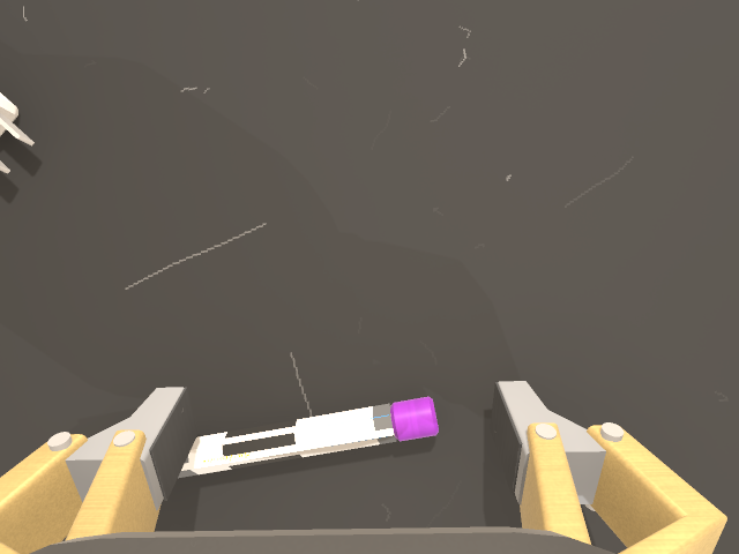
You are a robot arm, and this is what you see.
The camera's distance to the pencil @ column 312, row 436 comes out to 13.1 centimetres.
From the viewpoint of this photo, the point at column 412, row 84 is 15.3 centimetres away.
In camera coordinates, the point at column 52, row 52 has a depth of 17.3 centimetres.
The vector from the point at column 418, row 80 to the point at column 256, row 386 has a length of 11.3 centimetres.
